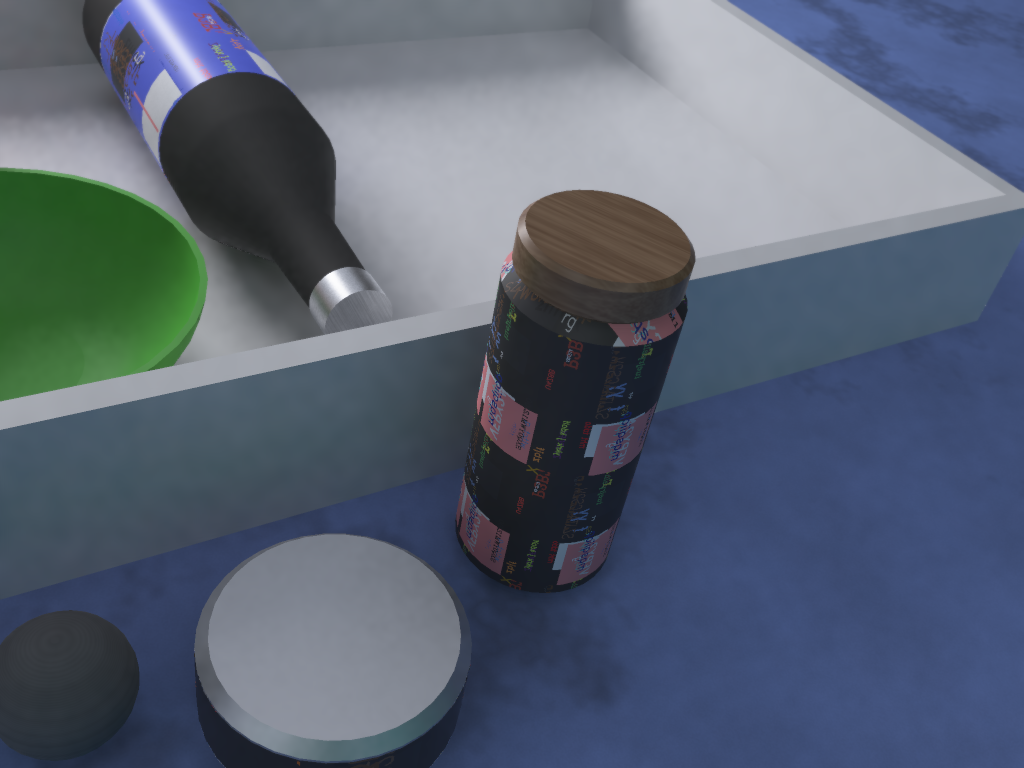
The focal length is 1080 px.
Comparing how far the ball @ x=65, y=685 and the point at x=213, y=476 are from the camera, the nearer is the ball @ x=65, y=685.
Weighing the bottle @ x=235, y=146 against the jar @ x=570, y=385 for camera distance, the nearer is the jar.
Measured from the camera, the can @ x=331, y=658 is 32.4 centimetres away.
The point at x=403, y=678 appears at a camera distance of 32.2 centimetres.
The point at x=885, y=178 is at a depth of 61.5 centimetres.
